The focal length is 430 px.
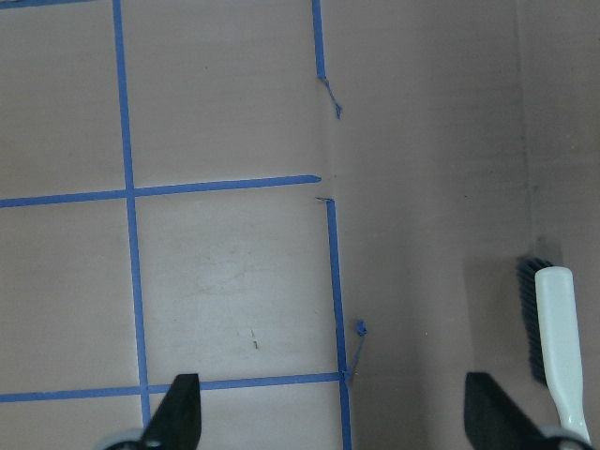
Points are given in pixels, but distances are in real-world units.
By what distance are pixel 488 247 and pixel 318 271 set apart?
0.673 ft

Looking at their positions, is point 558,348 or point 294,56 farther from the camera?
point 294,56

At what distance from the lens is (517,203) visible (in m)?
0.518

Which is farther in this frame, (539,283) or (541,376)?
(541,376)

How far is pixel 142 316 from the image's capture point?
0.524 metres

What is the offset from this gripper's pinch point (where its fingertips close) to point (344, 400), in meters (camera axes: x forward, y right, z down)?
(0.360, 0.038, 0.151)

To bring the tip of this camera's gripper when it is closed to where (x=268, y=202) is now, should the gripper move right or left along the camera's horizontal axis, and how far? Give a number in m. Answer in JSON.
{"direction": "left", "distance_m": 0.053}

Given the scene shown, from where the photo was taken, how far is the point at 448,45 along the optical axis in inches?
20.42

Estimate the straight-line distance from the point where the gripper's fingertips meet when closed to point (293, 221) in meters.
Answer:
0.368

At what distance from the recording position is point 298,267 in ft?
1.711

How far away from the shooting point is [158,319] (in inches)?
20.63

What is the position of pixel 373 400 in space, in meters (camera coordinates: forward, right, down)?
(0.520, 0.085, 0.208)

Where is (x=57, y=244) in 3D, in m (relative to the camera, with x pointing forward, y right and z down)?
(0.526, -0.296, 0.021)

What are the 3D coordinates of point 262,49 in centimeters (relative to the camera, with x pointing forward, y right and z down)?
(52.3, -4.7, -21.4)

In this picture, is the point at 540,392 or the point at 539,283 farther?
the point at 540,392

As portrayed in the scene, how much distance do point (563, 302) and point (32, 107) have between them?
0.649m

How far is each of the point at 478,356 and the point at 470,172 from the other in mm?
221

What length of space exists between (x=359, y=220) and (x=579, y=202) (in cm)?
26.3

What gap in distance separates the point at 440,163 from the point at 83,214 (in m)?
0.433

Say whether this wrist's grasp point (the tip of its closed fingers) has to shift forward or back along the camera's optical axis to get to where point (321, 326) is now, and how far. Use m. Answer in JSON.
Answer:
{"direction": "forward", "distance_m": 0.361}

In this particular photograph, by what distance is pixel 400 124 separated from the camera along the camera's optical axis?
1.706 feet

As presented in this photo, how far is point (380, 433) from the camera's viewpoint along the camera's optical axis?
0.519m

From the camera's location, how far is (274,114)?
0.522 metres

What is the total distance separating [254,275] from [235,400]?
0.501 feet

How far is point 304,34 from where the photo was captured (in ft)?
1.713
